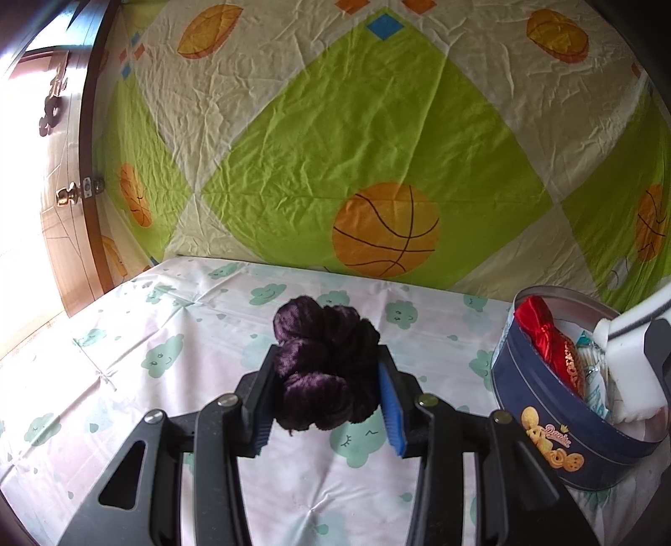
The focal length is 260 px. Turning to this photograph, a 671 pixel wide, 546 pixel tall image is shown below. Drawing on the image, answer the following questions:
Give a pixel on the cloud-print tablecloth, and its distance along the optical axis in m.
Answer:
(168, 336), 0.260 m

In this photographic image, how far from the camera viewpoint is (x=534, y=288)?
0.25 m

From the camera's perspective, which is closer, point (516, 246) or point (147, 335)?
point (147, 335)

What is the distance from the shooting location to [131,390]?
17.9 centimetres

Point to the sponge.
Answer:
(629, 366)

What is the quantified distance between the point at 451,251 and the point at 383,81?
24.9 centimetres

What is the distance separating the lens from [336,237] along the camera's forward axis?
14.20 inches

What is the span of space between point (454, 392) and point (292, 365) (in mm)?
180

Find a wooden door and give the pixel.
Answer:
(63,202)

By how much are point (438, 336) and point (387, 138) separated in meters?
0.25

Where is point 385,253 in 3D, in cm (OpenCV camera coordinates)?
(8.2, -4.8, 36.0)

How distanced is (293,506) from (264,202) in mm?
367

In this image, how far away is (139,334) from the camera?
0.853ft

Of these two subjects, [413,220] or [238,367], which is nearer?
[238,367]

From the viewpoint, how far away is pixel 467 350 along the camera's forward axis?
0.25 m

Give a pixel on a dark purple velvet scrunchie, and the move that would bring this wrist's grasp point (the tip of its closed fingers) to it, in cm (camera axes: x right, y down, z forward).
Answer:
(327, 366), offset (0.0, -0.2, -2.9)

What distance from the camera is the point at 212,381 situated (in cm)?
21.1

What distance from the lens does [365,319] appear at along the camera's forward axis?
11.9 centimetres

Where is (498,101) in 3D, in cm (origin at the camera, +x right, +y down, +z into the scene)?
(21.1, -22.9, 20.1)

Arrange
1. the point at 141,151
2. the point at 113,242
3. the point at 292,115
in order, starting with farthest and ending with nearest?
the point at 113,242, the point at 141,151, the point at 292,115

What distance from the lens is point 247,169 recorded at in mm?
339
